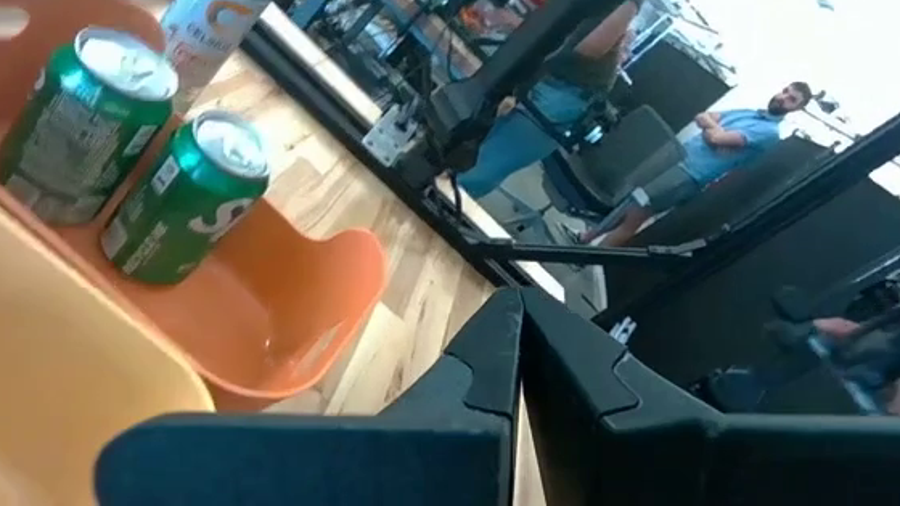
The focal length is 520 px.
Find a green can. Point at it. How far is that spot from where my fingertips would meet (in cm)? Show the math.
Where the fingertips would meet: pixel (525, 312), depth: about 11.0 cm
Green can: pixel (193, 195), depth: about 31.2 cm
Forward = object depth - fingertip depth = 31.2 - 11.0 = 20.2 cm
Right of the fingertips: about -18.1 cm
Down from the fingertips: about -3.5 cm
Total distance = sqrt(forward^2 + right^2 + down^2) = sqrt(20.2^2 + (-18.1)^2 + (-3.5)^2) = 27.3 cm
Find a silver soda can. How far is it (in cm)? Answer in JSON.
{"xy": [219, 5], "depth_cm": 41.2}
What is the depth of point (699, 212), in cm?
268.9
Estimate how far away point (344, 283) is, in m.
0.385
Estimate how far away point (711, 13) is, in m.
4.320
